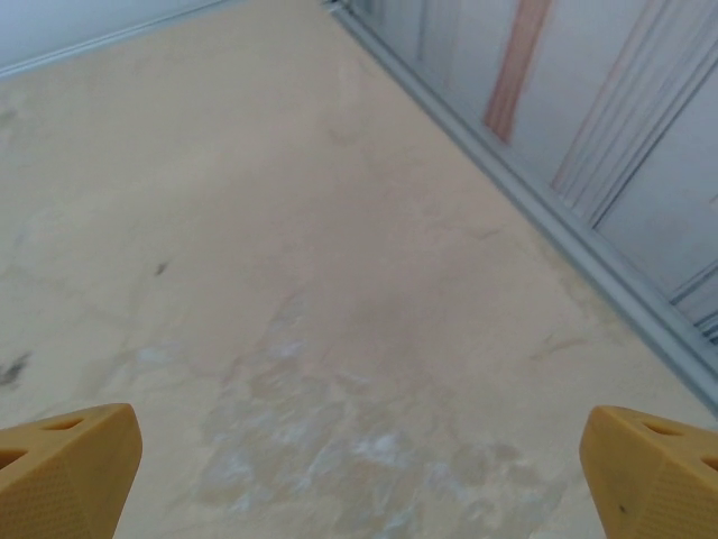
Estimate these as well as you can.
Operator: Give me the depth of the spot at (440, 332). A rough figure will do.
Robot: 25 centimeters
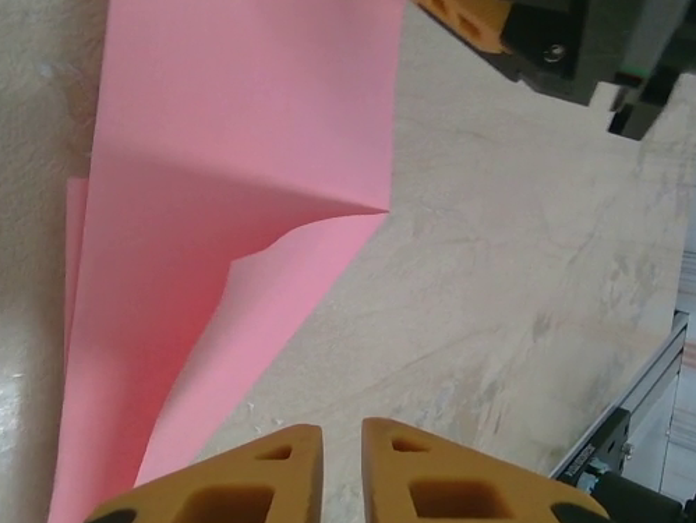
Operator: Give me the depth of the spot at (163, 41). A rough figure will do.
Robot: 12 centimeters
